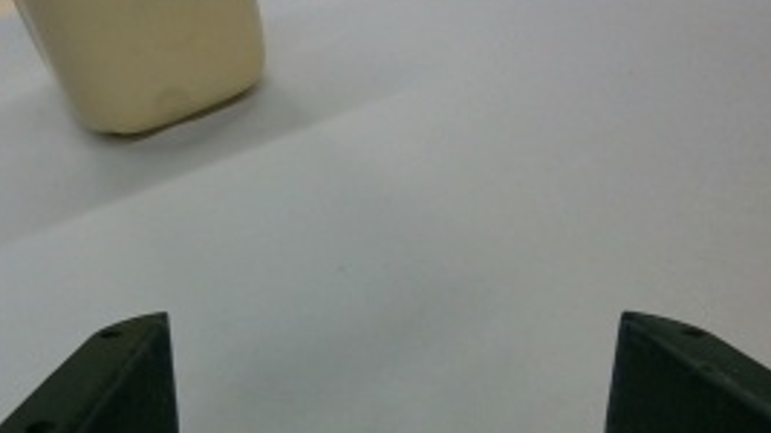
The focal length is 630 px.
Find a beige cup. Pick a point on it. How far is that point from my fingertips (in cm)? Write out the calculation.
Where the fingertips would meet: pixel (393, 348), depth: about 11.4 cm
Beige cup: pixel (142, 24), depth: about 21.9 cm
Forward = object depth - fingertip depth = 21.9 - 11.4 = 10.5 cm
Right of the fingertips: about -7.9 cm
Down from the fingertips: about -10.7 cm
Total distance = sqrt(forward^2 + right^2 + down^2) = sqrt(10.5^2 + (-7.9)^2 + (-10.7)^2) = 16.9 cm
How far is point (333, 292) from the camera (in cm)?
19.7
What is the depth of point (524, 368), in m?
0.175
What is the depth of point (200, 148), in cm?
25.0
